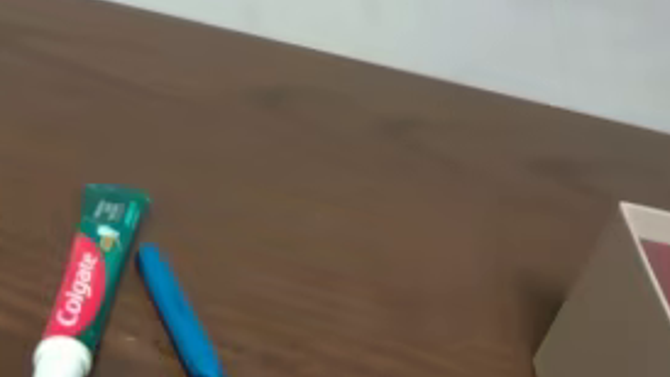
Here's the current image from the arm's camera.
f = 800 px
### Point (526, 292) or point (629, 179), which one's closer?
point (526, 292)

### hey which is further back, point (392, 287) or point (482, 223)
point (482, 223)

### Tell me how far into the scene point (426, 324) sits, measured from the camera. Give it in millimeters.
386 mm

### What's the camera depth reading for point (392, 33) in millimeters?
609 mm

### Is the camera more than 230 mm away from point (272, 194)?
yes

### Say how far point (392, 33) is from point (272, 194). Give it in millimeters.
222 mm

